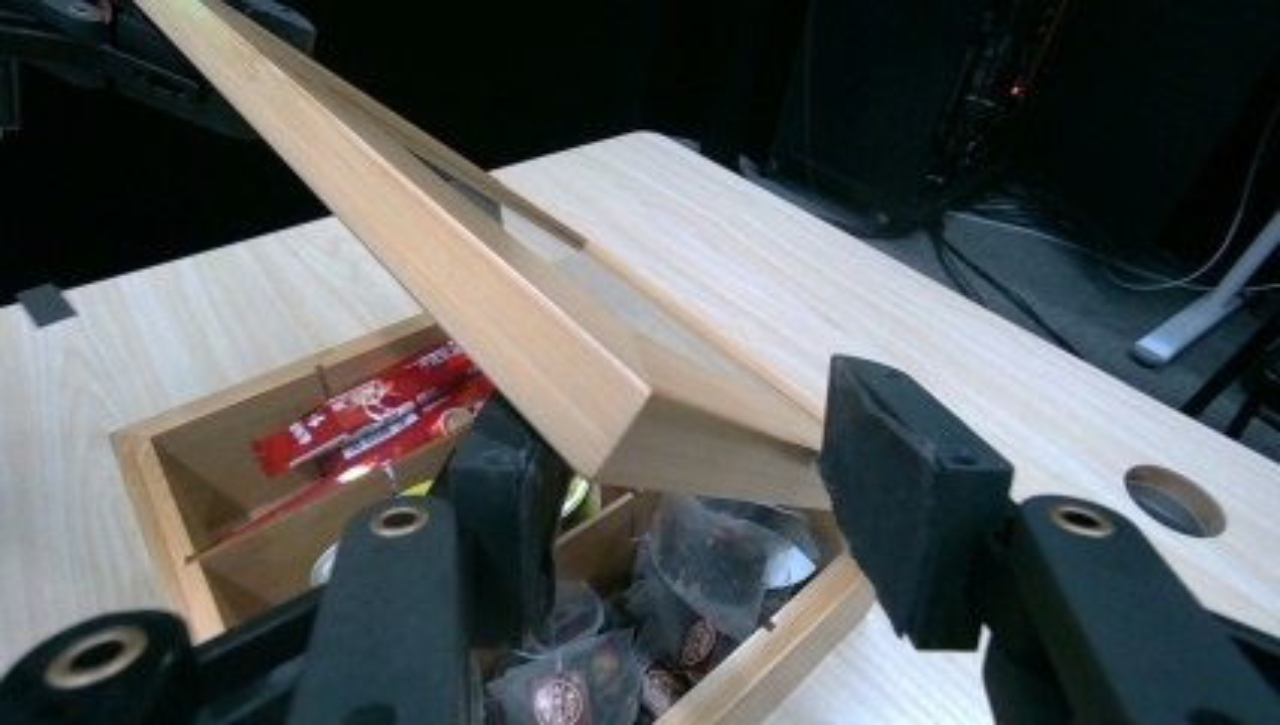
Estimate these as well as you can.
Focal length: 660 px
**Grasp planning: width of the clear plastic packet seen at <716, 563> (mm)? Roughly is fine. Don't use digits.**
forty-six millimetres

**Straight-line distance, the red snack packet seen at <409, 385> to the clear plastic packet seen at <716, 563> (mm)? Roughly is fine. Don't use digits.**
one hundred fifty millimetres

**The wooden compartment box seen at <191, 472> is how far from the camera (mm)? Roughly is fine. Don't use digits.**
two hundred seventy-five millimetres

